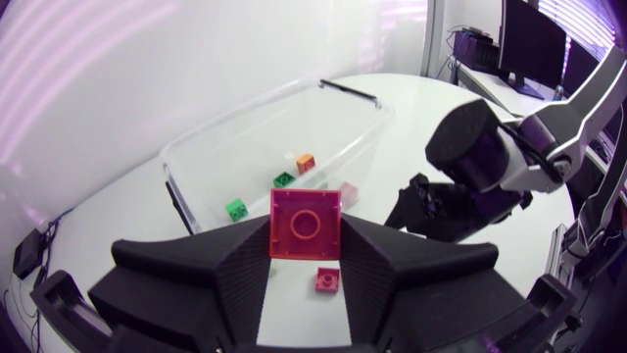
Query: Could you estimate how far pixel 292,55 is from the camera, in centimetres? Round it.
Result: 68
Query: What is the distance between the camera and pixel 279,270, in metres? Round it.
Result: 0.30
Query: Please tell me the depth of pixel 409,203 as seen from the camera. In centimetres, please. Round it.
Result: 19
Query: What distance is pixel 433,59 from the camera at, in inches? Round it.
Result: 31
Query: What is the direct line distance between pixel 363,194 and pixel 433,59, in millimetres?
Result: 771
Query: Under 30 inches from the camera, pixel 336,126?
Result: Yep.
